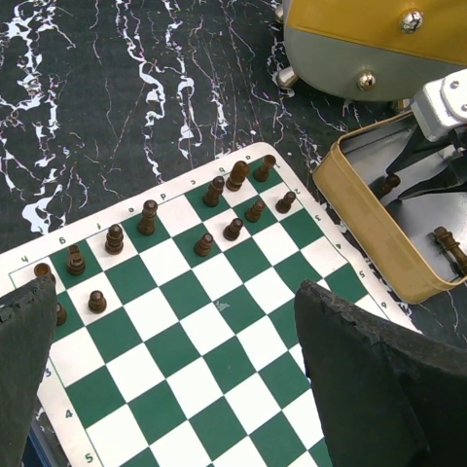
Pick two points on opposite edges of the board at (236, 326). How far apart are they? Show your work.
True span ~ 33.2 cm
Opposite edges: (47, 412), (367, 268)
Apparent span = sqrt((367 - 47)**2 + (412 - 268)**2) = 351 px
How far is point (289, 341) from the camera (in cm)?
38.6
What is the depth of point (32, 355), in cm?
12.4
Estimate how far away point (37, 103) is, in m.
0.455
